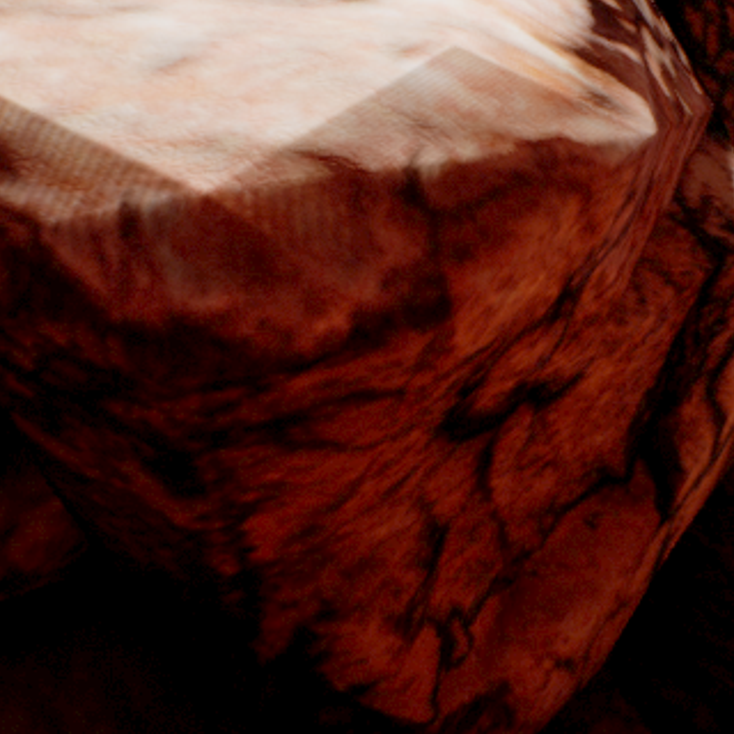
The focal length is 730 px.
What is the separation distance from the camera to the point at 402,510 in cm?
529

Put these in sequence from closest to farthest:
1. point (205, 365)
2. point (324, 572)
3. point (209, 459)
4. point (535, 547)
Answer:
1. point (205, 365)
2. point (209, 459)
3. point (324, 572)
4. point (535, 547)

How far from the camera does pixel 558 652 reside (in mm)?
6782

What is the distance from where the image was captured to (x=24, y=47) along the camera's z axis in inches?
157

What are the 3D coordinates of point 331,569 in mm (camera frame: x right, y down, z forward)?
(-206, 1292, 5088)

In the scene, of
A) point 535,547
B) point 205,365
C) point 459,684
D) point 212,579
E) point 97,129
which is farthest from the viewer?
point 535,547

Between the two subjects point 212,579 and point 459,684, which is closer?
point 212,579

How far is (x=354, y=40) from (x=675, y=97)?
9.90 feet

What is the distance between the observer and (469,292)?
3.48 metres

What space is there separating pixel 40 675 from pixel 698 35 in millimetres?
8736

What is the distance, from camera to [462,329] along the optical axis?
3643mm

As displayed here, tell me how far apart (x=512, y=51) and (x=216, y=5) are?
6.09 ft

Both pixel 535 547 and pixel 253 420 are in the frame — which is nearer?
pixel 253 420

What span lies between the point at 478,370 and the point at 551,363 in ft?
3.60

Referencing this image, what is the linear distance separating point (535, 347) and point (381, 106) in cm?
185

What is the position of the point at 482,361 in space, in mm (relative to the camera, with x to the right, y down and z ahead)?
(667, -48, 4138)

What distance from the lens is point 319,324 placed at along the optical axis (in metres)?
3.27

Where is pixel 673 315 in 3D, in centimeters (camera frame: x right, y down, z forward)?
(278, -48, 642)

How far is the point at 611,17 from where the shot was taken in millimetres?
5403

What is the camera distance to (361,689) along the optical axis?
5680mm

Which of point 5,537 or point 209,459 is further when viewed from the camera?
point 5,537

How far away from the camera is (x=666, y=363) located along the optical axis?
691 centimetres

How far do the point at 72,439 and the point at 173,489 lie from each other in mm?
676
